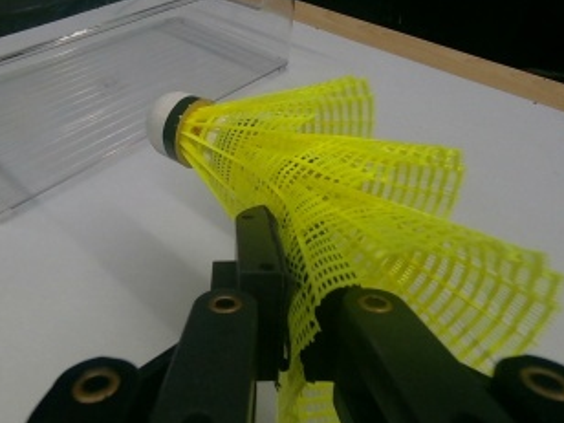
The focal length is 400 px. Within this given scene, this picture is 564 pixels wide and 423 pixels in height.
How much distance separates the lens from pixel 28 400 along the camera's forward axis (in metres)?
0.138

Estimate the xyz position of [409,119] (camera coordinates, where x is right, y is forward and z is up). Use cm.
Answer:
(8.8, 29.0, 6.4)

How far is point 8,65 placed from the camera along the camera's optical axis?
160mm

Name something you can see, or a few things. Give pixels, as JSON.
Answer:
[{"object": "yellow shuttlecock", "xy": [330, 178]}]

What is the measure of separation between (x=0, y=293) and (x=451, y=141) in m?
0.274

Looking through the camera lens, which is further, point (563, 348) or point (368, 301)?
point (563, 348)

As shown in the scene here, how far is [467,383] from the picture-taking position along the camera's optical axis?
5.5 centimetres

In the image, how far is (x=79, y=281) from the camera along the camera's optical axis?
17.5cm

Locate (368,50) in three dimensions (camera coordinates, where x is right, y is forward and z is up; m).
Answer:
(0.077, 0.368, 0.145)

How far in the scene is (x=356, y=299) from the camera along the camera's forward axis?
74 millimetres

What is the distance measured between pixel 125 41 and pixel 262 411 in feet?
0.611

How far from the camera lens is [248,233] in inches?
3.61

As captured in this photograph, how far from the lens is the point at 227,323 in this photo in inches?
2.54

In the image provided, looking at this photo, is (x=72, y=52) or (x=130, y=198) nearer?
(x=72, y=52)

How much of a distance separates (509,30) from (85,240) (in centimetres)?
168.4

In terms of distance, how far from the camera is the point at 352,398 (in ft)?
0.233

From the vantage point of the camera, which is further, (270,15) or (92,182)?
(270,15)

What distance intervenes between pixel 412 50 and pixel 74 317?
39.2 cm
